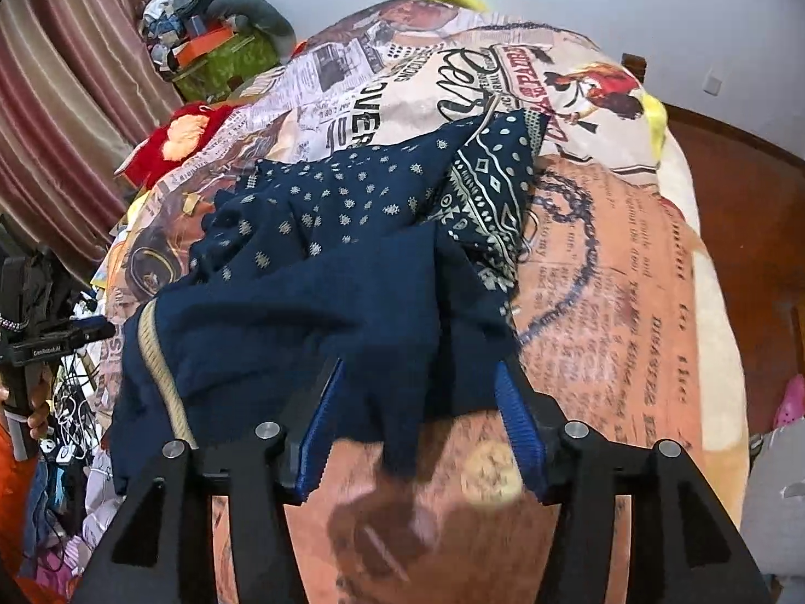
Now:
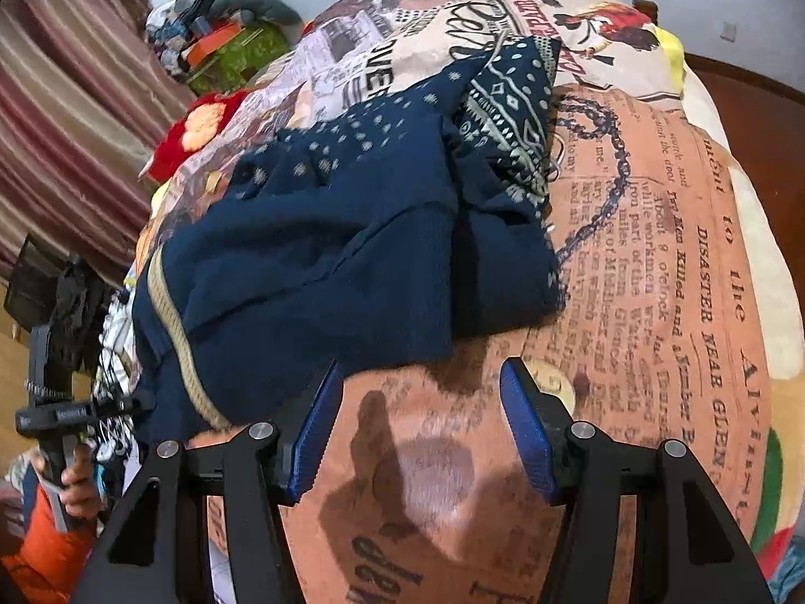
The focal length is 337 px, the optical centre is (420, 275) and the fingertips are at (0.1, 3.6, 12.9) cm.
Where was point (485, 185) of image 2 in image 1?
[466, 292]
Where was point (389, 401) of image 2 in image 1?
[366, 470]
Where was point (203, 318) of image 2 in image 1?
[195, 387]
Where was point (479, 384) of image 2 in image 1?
[443, 460]
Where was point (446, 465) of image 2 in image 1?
[415, 524]
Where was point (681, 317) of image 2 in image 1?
[626, 401]
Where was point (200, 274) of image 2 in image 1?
[193, 343]
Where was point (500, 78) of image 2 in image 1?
[486, 153]
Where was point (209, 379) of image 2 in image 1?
[201, 437]
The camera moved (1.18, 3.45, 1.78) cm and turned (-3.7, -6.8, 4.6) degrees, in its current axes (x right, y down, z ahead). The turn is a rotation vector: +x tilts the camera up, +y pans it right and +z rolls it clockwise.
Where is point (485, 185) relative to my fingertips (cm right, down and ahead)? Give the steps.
Match in image 1: (466, 292)
Lens distortion: small
With the camera's turn undone = (466, 292) rotated by (3.7, 6.8, -4.6) degrees = (508, 265)
Parallax in y = 265 - 185 = 80 px
Pixels from centre = 265 - 275 = -10 px
Depth = (focal length * move down - pixels from centre * move ahead) / parallax = (337 * 3.45 - (-10) * 1.78) / 80 = (1162.65 - (-17.8)) / 80 = 1180.45 / 80 = 14.8 cm
Right of the camera ≈ 3.0 cm
Down from the camera ≈ -4.1 cm
From the fingertips = (right, down, depth) - fingertips = (3.0, -4.1, 14.8) - (0.1, 3.6, 12.9) = (2.9, -7.7, 1.9) cm
If I closed now, would that point be between the fingertips? no
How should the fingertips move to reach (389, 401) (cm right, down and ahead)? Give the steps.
Match in image 1: (366, 470)
Lens distortion: too large to triangulate
Depth ≈ 13.7 cm
Right of the camera ≈ -1.3 cm
Down from the camera ≈ 5.4 cm
From the fingertips = (right, down, depth) - fingertips = (-1.3, 5.4, 13.7) - (0.1, 3.6, 12.9) = (-1.4, 1.8, 0.8) cm
If I closed now, would that point be between the fingertips? no
